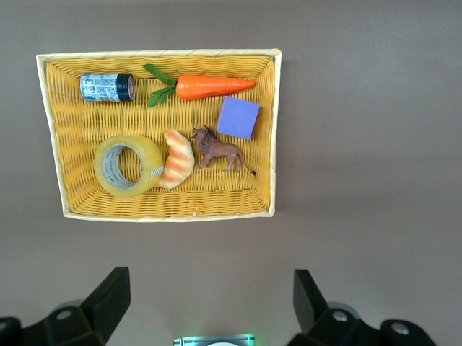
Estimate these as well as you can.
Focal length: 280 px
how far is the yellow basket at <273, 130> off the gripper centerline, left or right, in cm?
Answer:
right: 8.4 cm
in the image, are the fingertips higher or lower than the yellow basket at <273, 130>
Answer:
lower
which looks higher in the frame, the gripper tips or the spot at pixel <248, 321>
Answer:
the gripper tips
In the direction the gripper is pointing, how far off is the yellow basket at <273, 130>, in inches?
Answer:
12.9 in
